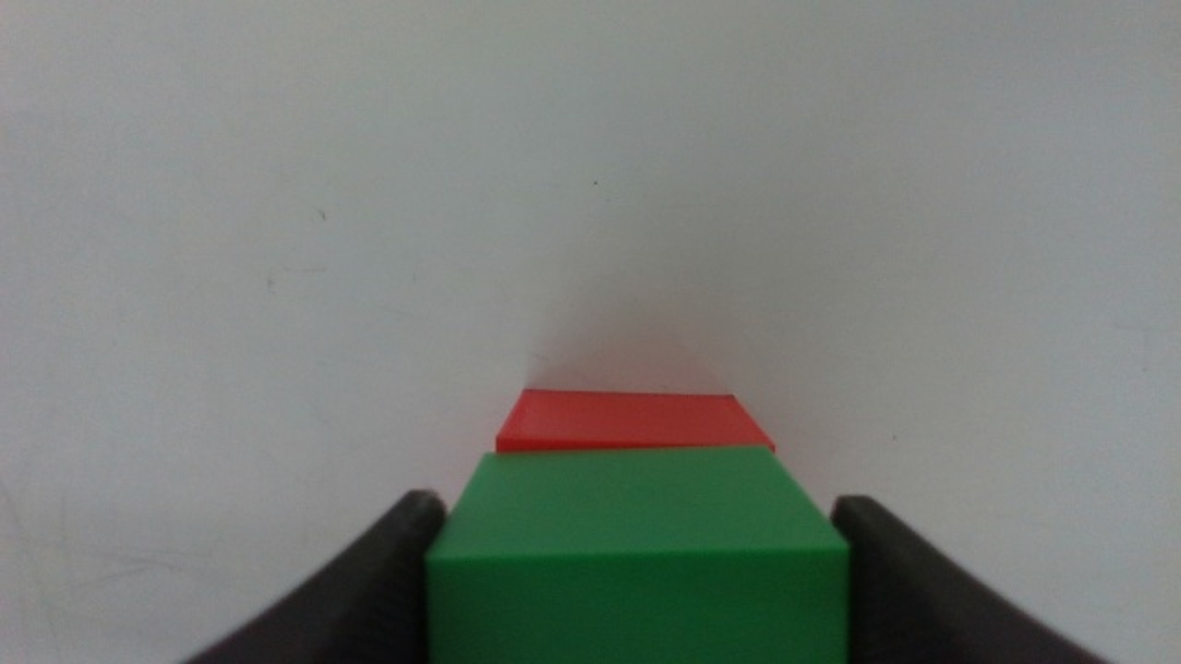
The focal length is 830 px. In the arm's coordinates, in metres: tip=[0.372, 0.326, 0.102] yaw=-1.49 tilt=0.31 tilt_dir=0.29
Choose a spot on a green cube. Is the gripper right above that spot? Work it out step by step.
Green cube: at (633, 556)
Spot straight below the gripper: (637, 554)
Error right in the image ~ -0.001 m
Error up in the image ~ 0.004 m
Image right, in the arm's axes = (cos(yaw), sin(yaw)) = (cos(-1.49), sin(-1.49)) = (0.081, -0.997)
Image up, in the arm's axes = (-sin(yaw), cos(yaw)) = (0.997, 0.081)
Move = error right * image right + error up * image up = -0.001 * (0.081, -0.997) + 0.004 * (0.997, 0.081) = (0.004, 0.001) m
Target = tip + move = (0.372, 0.326) + (0.004, 0.001) = (0.376, 0.327) m
Distance to move = sqrt(0.004**2 + 0.001**2) = 0.004 m
Lined up (within 0.02 m)? 0.004 < 0.02, so yes
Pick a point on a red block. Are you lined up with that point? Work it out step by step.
Red block: at (560, 421)
Spot straight below the gripper: (637, 554)
Error right in the image ~ -0.017 m
Error up in the image ~ 0.010 m
Image right, in the arm's axes = (cos(yaw), sin(yaw)) = (cos(-1.49), sin(-1.49)) = (0.081, -0.997)
Image up, in the arm's axes = (-sin(yaw), cos(yaw)) = (0.997, 0.081)
Move = error right * image right + error up * image up = -0.017 * (0.081, -0.997) + 0.010 * (0.997, 0.081) = (0.009, 0.018) m
Target = tip + move = (0.372, 0.326) + (0.009, 0.018) = (0.381, 0.344) m
Distance to move = sqrt(0.009**2 + 0.018**2) = 0.02012 m
Lined up (within 0.02 m)? 0.02012 >= 0.02, so no
